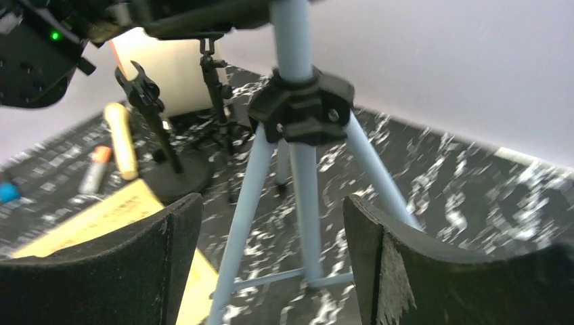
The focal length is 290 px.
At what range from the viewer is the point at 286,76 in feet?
0.523

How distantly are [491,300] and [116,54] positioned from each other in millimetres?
567

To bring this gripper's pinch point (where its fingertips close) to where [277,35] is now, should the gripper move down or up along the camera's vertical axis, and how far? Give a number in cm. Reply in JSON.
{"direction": "up", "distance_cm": 8.5}

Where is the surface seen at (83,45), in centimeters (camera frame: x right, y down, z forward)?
(-15.0, -8.8, 21.4)

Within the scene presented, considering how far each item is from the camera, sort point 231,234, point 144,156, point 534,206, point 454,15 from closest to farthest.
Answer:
point 231,234
point 534,206
point 454,15
point 144,156

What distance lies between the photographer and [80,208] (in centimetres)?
50.4

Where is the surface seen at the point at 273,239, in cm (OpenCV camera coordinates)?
(-2.0, 10.6, 42.4)

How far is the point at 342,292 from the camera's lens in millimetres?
362

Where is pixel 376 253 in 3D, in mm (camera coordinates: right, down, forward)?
(30, 30, 99)

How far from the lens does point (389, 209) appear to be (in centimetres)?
21.4

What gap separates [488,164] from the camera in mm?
484

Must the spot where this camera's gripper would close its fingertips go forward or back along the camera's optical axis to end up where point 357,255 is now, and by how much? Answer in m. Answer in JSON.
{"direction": "back", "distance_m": 0.027}

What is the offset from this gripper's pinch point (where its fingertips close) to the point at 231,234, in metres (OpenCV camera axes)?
(-0.030, 0.029, 0.051)

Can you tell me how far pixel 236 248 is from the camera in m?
0.203

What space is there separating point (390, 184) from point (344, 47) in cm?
47.8

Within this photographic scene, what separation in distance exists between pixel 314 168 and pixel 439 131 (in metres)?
0.432

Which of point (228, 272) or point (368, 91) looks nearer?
point (228, 272)

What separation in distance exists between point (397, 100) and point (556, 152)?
26.6 cm

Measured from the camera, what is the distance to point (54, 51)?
0.195 metres

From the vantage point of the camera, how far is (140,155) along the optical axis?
1.927 ft

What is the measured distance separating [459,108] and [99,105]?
0.810 m

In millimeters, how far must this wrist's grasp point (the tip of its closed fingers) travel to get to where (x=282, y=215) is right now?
308

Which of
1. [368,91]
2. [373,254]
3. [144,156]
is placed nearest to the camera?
[373,254]

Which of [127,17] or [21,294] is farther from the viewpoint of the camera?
[127,17]

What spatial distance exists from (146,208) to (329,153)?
1.087ft

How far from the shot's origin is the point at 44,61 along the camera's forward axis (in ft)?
0.644

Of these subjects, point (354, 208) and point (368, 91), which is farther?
point (368, 91)
